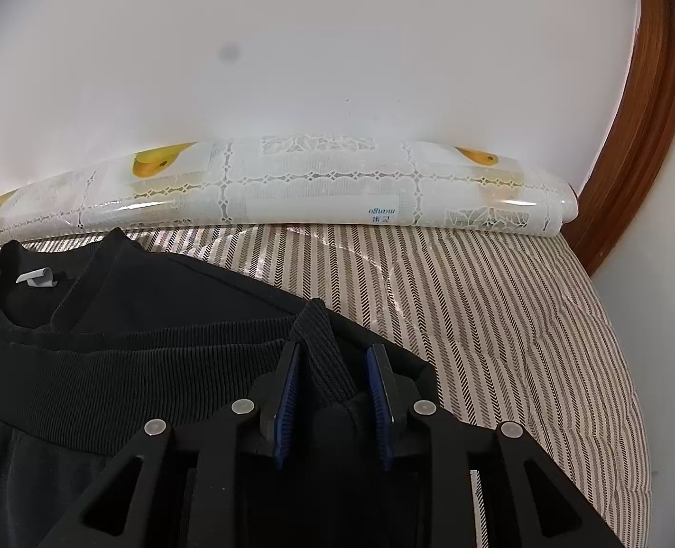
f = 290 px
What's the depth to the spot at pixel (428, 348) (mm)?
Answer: Maybe 142 mm.
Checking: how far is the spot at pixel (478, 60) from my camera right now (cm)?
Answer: It's roughly 14.6 cm from the lens.
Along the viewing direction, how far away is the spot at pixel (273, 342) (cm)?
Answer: About 12.5 cm.
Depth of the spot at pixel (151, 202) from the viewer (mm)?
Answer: It's roughly 162 mm from the lens.
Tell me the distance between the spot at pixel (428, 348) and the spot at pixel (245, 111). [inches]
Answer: I get 7.3 in.
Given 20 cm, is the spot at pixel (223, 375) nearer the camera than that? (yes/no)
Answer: Yes
